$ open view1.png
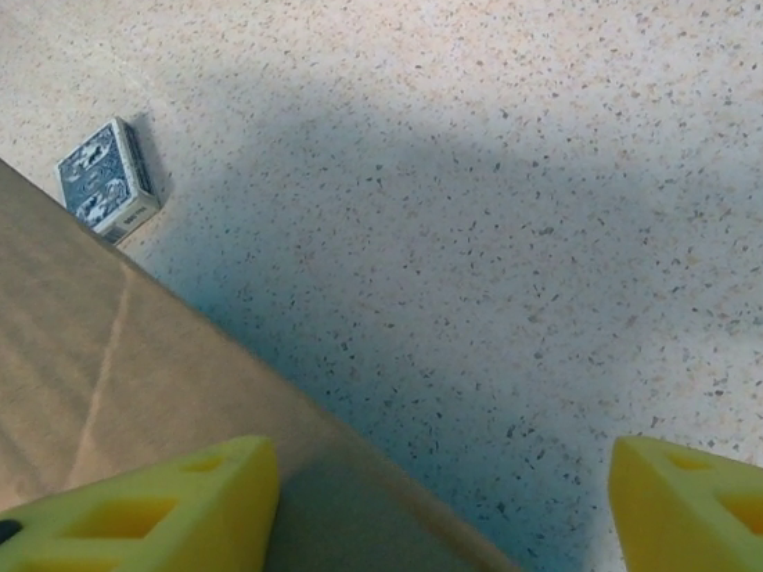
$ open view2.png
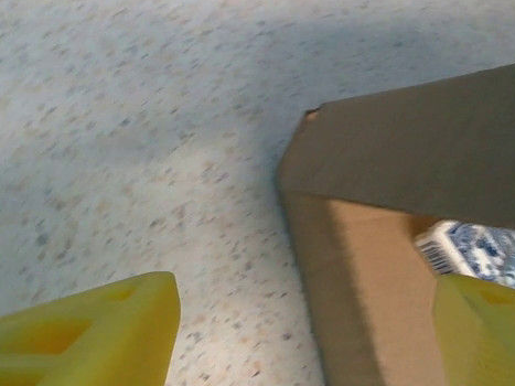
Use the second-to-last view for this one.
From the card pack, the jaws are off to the right as seen in the photo.
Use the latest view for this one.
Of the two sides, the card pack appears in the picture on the right.
